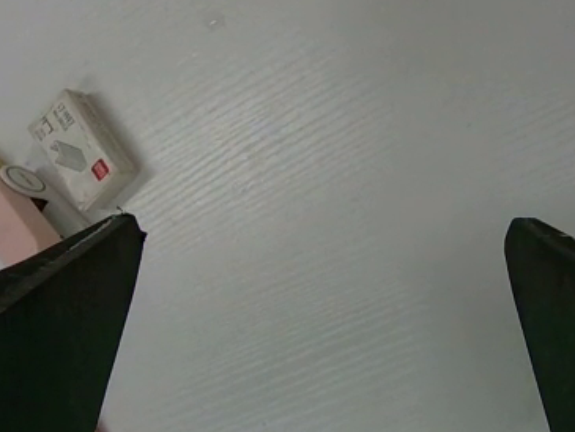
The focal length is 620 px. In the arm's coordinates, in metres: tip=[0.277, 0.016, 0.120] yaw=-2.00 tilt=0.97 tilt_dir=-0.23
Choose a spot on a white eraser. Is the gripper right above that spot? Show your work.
White eraser: at (81, 150)
Where the gripper would land: (406, 215)
Gap right in the picture ~ -0.154 m
Gap up in the picture ~ 0.032 m
Picture right, in the arm's axes = (cos(yaw), sin(yaw)) = (cos(-2.00), sin(-2.00)) = (-0.416, -0.909)
Picture up, in the arm's axes = (-sin(yaw), cos(yaw)) = (0.909, -0.416)
Move = gap right * picture right + gap up * picture up = -0.154 * (-0.416, -0.909) + 0.032 * (0.909, -0.416) = (0.093, 0.127) m
Goal = tip + move = (0.277, 0.016) + (0.093, 0.127) = (0.370, 0.143) m
Length of the move = sqrt(0.093**2 + 0.127**2) = 0.157 m
Lined up (within 0.02 m)? 0.157 >= 0.02, so no
